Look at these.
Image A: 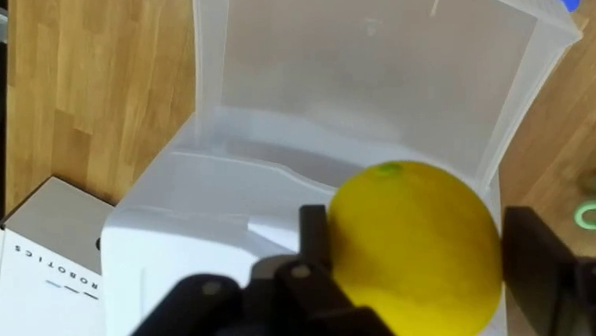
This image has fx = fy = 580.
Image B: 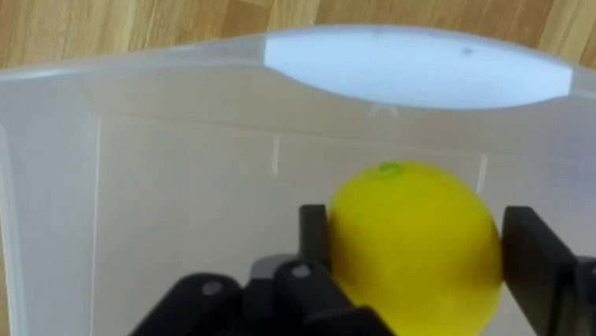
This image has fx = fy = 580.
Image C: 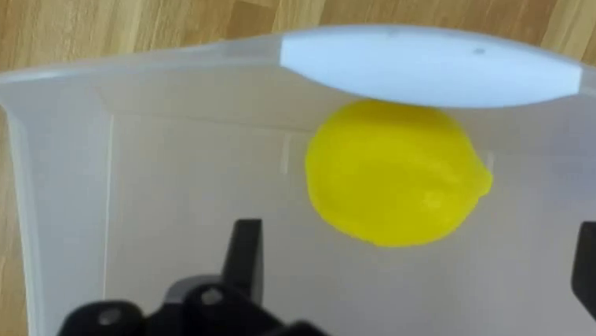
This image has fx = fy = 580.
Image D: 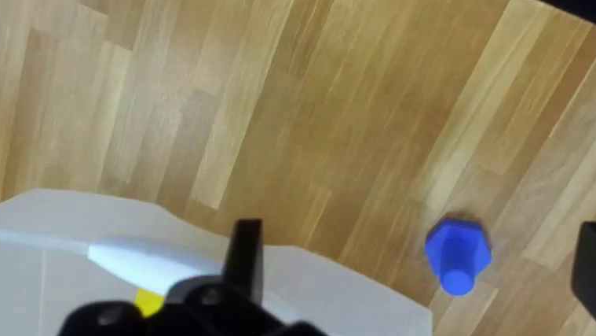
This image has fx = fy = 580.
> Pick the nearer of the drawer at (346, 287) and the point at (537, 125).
The drawer at (346, 287).
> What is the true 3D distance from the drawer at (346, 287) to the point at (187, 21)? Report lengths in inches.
10 inches.
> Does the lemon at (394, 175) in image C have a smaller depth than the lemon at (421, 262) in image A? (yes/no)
No.
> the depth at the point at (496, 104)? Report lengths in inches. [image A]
17 inches.
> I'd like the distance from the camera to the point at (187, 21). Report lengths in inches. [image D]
17 inches.
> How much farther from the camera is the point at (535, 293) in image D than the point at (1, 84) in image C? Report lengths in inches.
11 inches.
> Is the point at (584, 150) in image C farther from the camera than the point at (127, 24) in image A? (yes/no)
No.
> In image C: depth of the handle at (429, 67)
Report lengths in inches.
6 inches.
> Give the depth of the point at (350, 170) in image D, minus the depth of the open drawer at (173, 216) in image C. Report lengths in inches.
8 inches.
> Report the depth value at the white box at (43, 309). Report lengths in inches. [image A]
33 inches.
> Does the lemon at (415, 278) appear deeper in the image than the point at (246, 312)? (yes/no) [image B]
Yes.
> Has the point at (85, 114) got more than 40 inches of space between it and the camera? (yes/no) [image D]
No.
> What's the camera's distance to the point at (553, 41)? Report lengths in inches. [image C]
14 inches.
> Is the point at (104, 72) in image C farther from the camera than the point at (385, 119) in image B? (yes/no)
No.
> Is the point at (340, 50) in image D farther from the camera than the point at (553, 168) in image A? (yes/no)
No.
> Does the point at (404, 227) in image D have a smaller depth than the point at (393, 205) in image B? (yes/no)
No.
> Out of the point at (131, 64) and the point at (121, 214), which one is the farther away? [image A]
The point at (131, 64).
